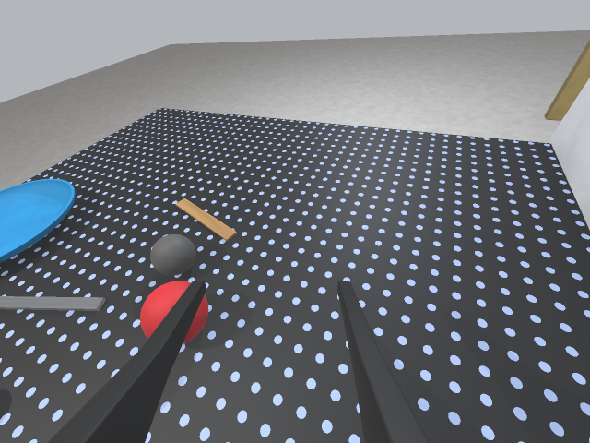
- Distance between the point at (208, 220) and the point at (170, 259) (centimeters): 8
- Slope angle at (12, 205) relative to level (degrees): 24
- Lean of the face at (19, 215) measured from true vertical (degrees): 90
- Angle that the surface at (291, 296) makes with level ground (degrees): 0
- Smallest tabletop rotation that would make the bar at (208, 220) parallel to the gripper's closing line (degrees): 40
